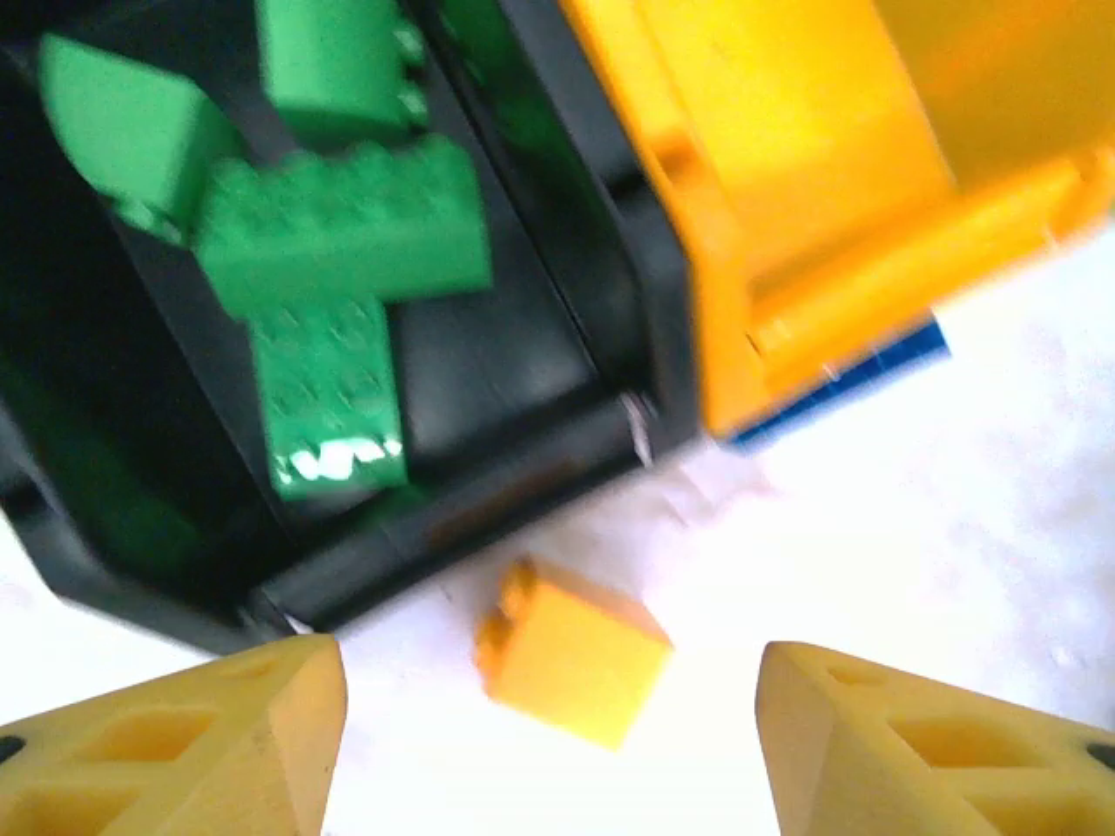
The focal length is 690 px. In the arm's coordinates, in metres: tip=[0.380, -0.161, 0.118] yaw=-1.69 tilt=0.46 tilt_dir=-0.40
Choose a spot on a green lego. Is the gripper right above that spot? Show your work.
Green lego: pixel (136, 129)
Where the gripper would land: (501, 538)
Gap right in the image ≈ -0.082 m
Gap up in the image ≈ 0.098 m
Image right, in the arm's axes = (cos(yaw), sin(yaw)) = (cos(-1.69), sin(-1.69)) = (-0.119, -0.993)
Image up, in the arm's axes = (-sin(yaw), cos(yaw)) = (0.993, -0.119)
Move = gap right × image right + gap up × image up = -0.082 × (-0.119, -0.993) + 0.098 × (0.993, -0.119) = (0.107, 0.070) m
New position = tip + move = (0.380, -0.161) + (0.107, 0.070) = (0.487, -0.091) m
Distance to move = √(0.107² + 0.070²) = 0.128 m
Lined up (within 0.02 m)? 0.128 ≥ 0.02, so no
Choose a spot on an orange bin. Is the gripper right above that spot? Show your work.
Orange bin: pixel (854, 157)
Where the gripper would land: (501, 538)
Gap right in the image ≈ 0.102 m
Gap up in the image ≈ 0.111 m
Image right, in the arm's axes = (cos(yaw), sin(yaw)) = (cos(-1.69), sin(-1.69)) = (-0.119, -0.993)
Image up, in the arm's axes = (-sin(yaw), cos(yaw)) = (0.993, -0.119)
Move = gap right × image right + gap up × image up = 0.102 × (-0.119, -0.993) + 0.111 × (0.993, -0.119) = (0.098, -0.114) m
New position = tip + move = (0.380, -0.161) + (0.098, -0.114) = (0.478, -0.275) m
Distance to move = √(0.098² + (-0.114)²) = 0.150 m
Lined up (within 0.02 m)? 0.150 ≥ 0.02, so no
